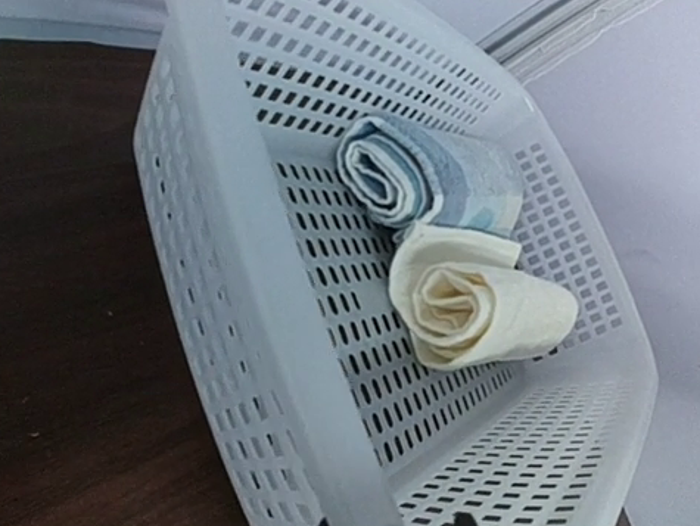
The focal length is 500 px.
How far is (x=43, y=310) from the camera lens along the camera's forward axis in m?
0.15

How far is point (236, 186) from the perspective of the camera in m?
0.09

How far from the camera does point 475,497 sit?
19.3 cm

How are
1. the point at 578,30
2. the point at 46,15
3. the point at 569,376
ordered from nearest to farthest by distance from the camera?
1. the point at 46,15
2. the point at 569,376
3. the point at 578,30

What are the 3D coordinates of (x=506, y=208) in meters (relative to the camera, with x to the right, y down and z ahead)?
(0.108, -0.038, 0.330)

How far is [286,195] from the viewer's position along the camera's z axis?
25.4 cm

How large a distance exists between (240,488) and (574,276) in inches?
11.07

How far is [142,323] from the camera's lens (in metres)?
0.18

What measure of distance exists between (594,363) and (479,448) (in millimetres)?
129

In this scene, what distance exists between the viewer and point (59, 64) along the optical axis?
198 mm

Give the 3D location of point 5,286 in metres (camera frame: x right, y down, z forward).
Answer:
(-0.122, 0.007, 0.147)

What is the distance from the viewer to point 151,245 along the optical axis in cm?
19.9

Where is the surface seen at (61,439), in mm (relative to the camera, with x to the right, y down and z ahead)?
(-98, 57, 140)

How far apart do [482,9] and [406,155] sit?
0.26 meters

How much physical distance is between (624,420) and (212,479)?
0.21 meters

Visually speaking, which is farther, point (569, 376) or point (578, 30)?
point (578, 30)

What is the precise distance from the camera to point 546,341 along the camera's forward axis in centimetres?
28.9

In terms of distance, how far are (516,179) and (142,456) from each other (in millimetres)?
301

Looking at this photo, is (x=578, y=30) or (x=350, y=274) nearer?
(x=350, y=274)

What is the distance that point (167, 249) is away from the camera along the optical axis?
0.17m

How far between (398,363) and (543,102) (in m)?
0.38

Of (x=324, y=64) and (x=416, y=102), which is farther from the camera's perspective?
(x=416, y=102)

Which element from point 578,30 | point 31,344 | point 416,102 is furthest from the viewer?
point 578,30
